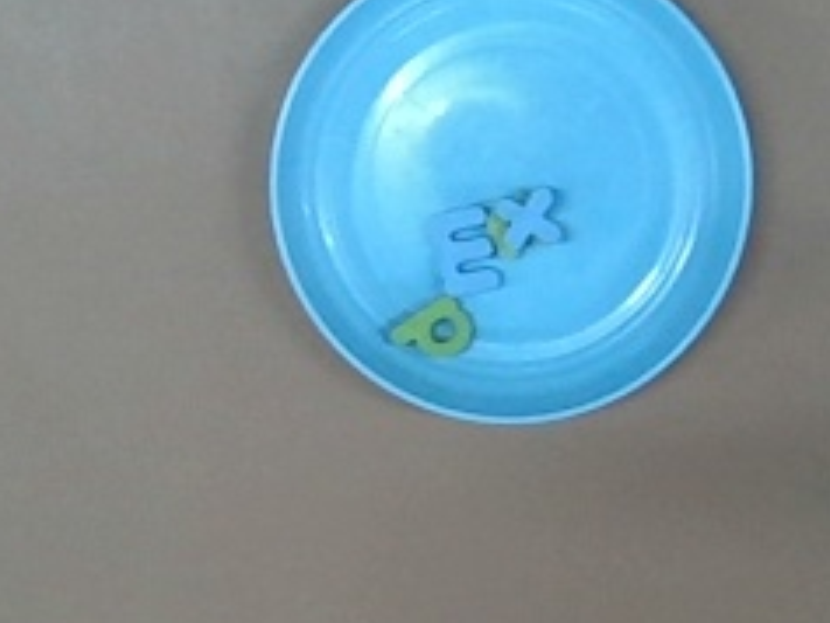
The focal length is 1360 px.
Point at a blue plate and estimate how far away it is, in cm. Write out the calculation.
Position in the image: (569, 96)
Edges: (340, 354), (682, 12)
Size in pixels = √((682 - 340)² + (354 - 12)²) = 484 px
Physical size ≈ 20.1 cm
Distance = focal length · physical size / size in pixels = 1360 · 20.1 / 484 = 56.5 cm
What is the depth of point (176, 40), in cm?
58.1
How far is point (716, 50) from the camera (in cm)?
57.8
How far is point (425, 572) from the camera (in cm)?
61.9
